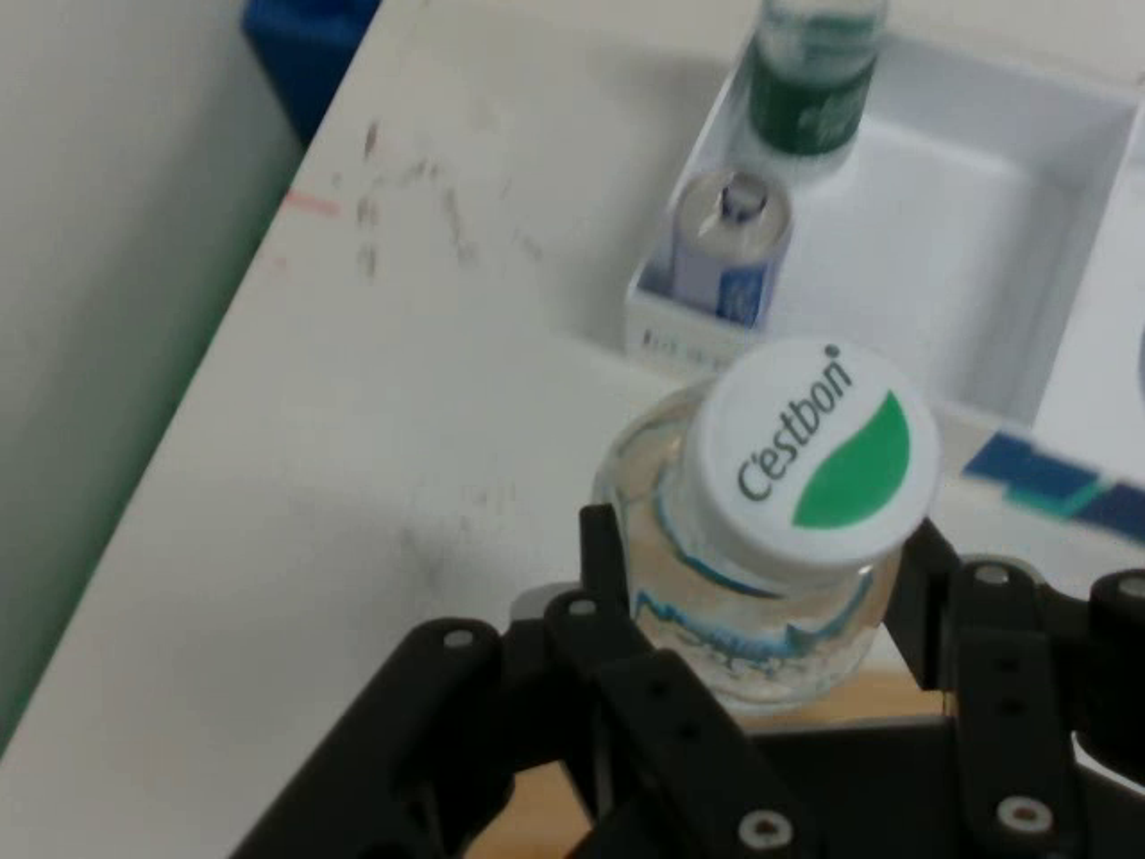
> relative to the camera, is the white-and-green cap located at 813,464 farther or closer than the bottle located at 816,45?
Closer
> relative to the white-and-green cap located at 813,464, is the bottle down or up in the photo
Up
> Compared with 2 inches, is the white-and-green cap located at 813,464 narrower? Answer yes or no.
Yes
